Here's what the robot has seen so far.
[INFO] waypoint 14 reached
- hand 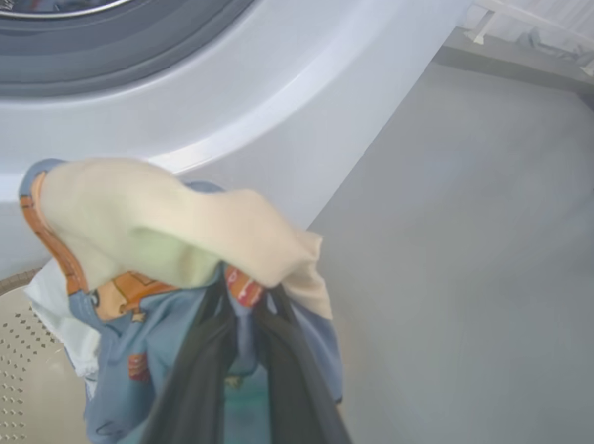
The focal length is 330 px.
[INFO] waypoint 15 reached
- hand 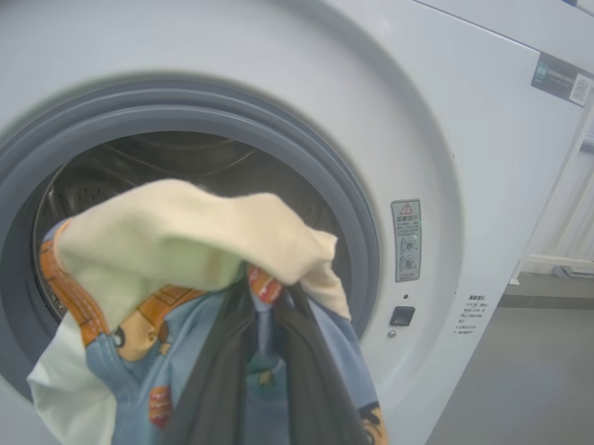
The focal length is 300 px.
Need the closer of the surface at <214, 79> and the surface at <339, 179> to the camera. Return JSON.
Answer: {"value": "surface at <214, 79>"}
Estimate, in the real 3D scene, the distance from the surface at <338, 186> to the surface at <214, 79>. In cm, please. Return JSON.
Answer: {"value_cm": 10.9}
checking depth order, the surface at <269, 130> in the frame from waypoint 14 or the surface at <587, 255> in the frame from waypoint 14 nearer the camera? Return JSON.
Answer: {"value": "surface at <269, 130> in the frame from waypoint 14"}
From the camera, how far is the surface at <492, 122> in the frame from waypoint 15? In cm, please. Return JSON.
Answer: {"value_cm": 22.2}
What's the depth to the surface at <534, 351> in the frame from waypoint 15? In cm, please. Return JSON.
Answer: {"value_cm": 107.8}
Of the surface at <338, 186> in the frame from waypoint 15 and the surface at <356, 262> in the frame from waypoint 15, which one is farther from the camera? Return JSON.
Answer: {"value": "surface at <356, 262> in the frame from waypoint 15"}
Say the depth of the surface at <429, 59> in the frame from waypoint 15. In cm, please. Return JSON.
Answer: {"value_cm": 19.1}
